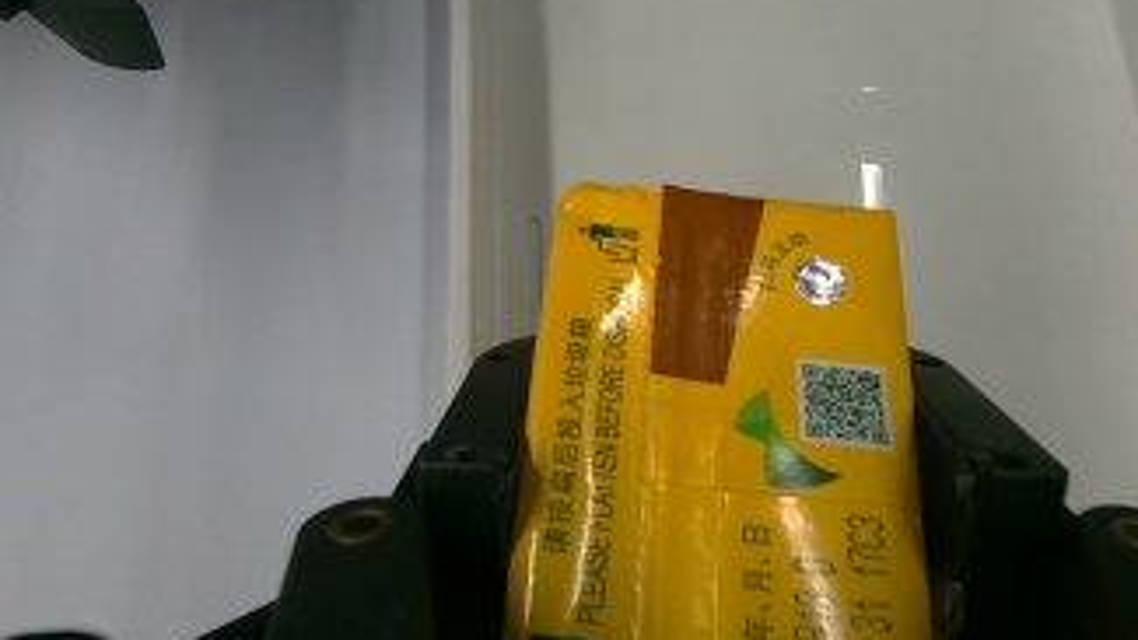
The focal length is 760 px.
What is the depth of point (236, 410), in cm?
19.3
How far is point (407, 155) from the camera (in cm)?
21.5
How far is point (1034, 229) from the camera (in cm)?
20.6
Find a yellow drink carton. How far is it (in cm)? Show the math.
Pixel: (719, 596)
Endpoints: (526, 472), (915, 472)
Span in pixels = 915 - 526 = 389 px
Actual span ≈ 3.9 cm
Distance = focal length · actual span / span in pixels = 760 · 3.9 / 389 = 7.6 cm
